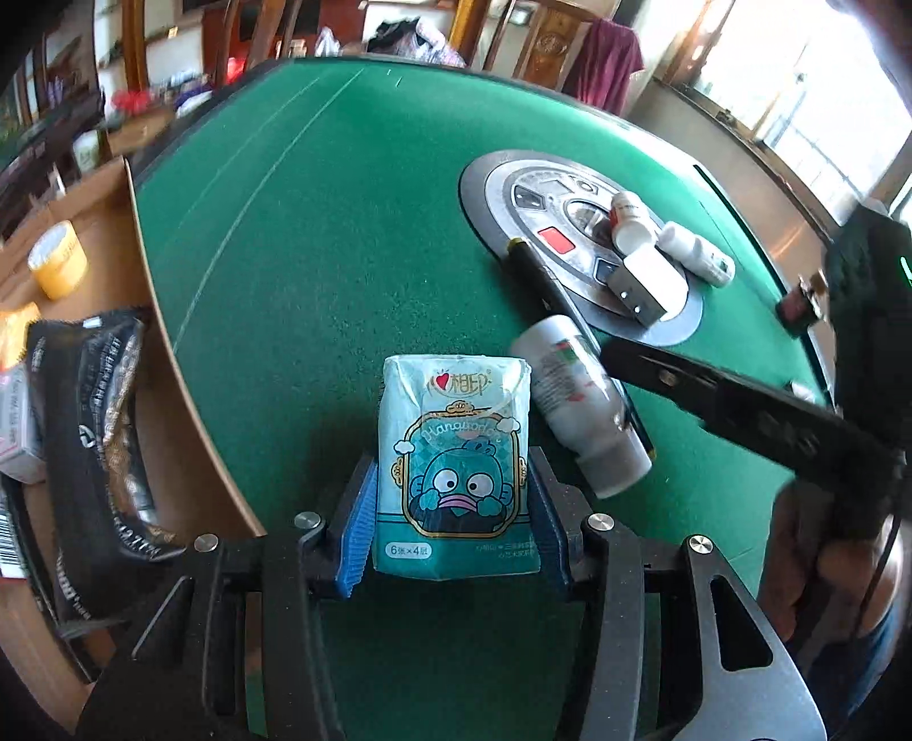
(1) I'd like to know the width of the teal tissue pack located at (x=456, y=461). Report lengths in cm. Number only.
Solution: 5
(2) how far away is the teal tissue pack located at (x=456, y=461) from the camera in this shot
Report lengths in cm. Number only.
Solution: 10
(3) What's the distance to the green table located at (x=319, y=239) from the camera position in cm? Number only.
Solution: 18
